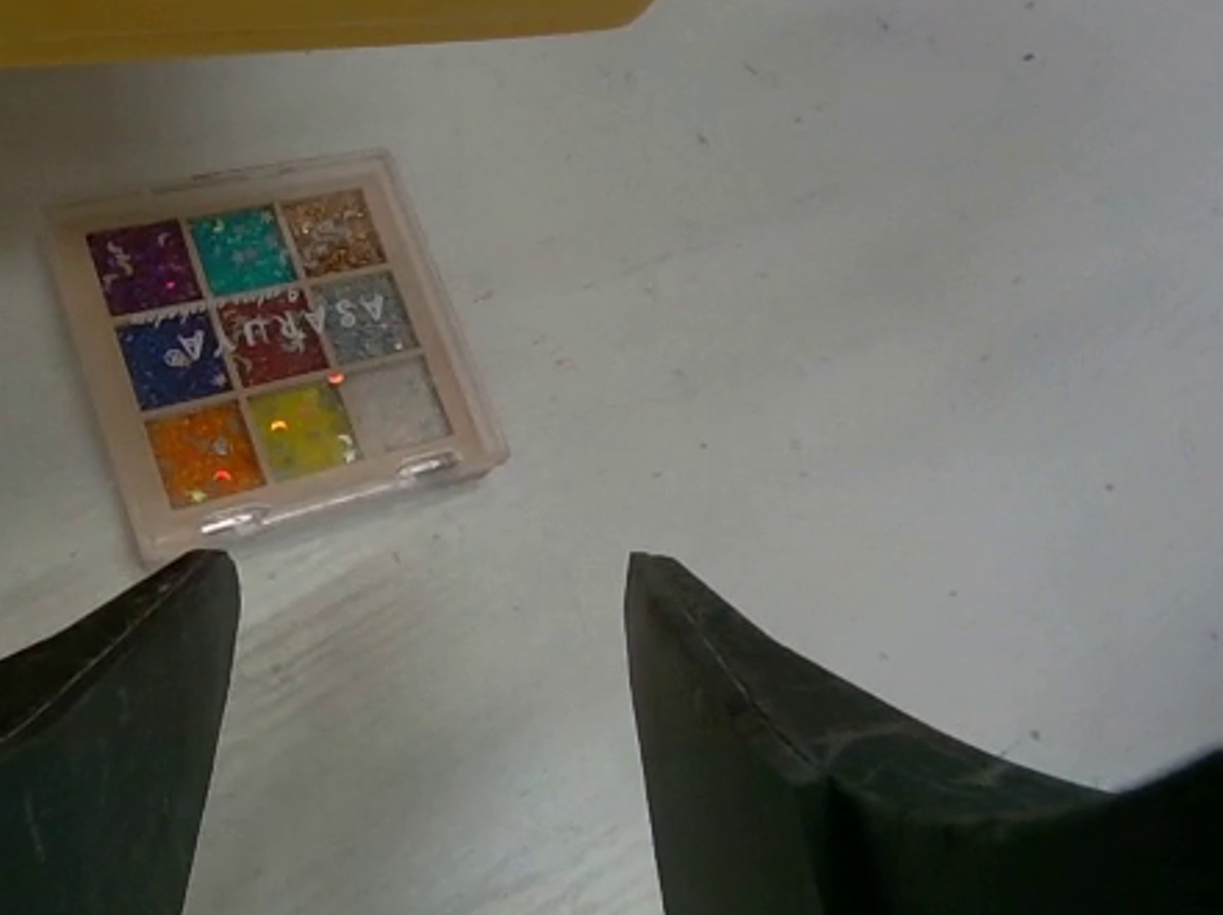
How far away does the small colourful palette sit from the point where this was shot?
Around 8.2 in
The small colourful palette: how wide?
Around 2.8 in
